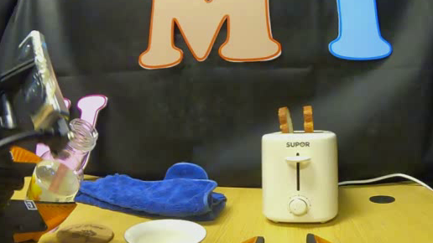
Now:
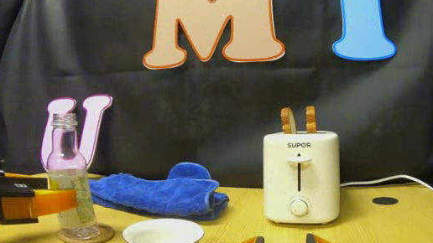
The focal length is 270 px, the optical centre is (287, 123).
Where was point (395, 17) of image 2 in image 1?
[391, 17]
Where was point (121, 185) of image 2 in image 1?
[118, 186]
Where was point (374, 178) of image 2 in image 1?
[371, 176]
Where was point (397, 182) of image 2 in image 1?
[393, 180]
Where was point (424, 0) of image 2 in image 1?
[419, 0]
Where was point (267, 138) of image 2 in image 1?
[265, 138]
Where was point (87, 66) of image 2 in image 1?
[82, 66]
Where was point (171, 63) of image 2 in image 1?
[167, 62]
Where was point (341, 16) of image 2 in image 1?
[337, 16]
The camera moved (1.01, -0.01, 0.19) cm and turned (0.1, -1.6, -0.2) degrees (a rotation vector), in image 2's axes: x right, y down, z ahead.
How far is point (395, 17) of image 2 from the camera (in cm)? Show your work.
In image 1: (391, 17)
Lens distortion: too large to triangulate
Depth by eye ~ 62.9 cm
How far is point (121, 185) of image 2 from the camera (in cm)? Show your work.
In image 1: (118, 186)
Lens distortion: too large to triangulate
Depth by eye ~ 51.4 cm
